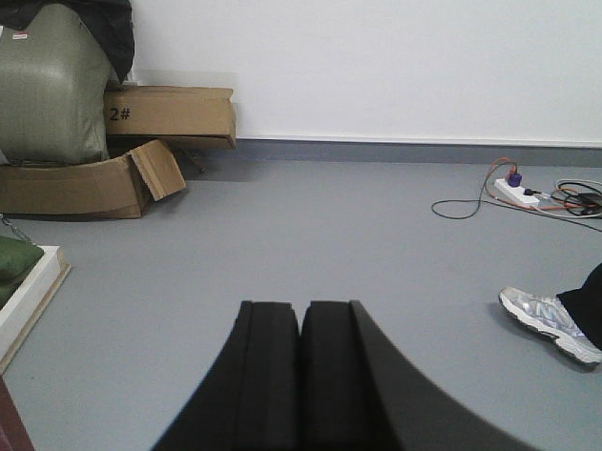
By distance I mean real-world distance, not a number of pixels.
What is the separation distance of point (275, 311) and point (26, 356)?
54.88 inches

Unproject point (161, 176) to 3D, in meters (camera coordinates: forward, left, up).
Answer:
(1.854, 0.547, 0.192)

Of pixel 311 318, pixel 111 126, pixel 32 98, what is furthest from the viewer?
pixel 111 126

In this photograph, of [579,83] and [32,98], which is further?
[579,83]

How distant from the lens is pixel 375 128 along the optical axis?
223.2 centimetres

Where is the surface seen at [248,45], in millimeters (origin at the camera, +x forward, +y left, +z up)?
(2003, 224, 772)

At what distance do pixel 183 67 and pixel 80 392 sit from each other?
142.2 cm

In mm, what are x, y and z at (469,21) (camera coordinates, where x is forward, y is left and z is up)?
(1917, -687, 833)

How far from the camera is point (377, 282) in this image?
1.549m

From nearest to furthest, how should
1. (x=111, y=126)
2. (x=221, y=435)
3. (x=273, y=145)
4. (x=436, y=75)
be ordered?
1. (x=221, y=435)
2. (x=111, y=126)
3. (x=436, y=75)
4. (x=273, y=145)

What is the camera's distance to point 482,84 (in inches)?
82.03

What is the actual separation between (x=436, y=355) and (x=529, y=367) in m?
0.237

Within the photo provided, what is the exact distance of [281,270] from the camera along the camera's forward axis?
1598mm

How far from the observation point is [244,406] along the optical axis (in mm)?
92

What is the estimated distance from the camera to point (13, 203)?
1.780 metres

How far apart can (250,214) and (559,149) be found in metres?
1.515

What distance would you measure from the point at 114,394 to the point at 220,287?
0.449 m

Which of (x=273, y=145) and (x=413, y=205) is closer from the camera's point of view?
(x=413, y=205)

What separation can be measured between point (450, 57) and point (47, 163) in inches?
64.86

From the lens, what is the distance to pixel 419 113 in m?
2.180

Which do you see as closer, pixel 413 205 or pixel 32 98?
pixel 32 98

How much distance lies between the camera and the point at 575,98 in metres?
2.118

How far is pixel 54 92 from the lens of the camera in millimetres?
1606
